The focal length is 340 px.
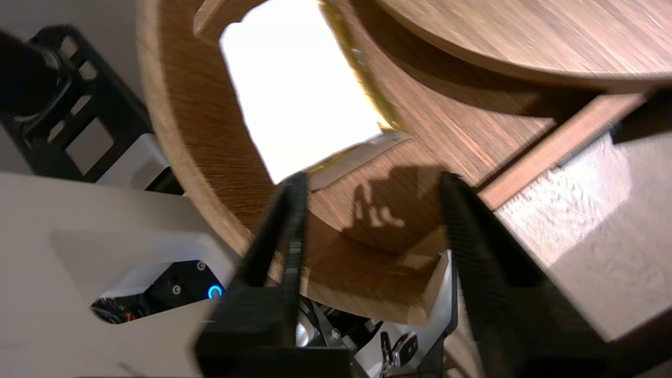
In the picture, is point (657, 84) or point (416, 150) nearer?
point (657, 84)

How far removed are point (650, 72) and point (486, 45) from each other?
6.9cm

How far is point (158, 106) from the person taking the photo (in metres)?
0.269

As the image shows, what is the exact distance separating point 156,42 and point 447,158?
0.822 ft

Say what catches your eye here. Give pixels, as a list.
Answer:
- packet [300,89]

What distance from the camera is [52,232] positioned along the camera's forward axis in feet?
0.610

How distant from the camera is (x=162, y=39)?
0.272 m

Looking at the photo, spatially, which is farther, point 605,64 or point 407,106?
point 407,106

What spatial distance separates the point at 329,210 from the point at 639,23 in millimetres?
233

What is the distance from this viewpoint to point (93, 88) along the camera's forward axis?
0.425m

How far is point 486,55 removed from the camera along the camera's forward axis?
17.2 cm

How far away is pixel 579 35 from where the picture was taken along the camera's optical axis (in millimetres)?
156

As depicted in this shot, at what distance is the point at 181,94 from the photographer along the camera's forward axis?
0.920 feet

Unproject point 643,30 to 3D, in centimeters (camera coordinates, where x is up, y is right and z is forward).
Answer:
(7.2, 13.5, 14.8)

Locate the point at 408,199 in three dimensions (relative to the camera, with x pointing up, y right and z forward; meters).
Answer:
(-0.005, 0.060, 0.283)

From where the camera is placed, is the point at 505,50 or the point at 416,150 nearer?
the point at 505,50

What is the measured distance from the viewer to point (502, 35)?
0.555ft

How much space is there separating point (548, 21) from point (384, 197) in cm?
16.8
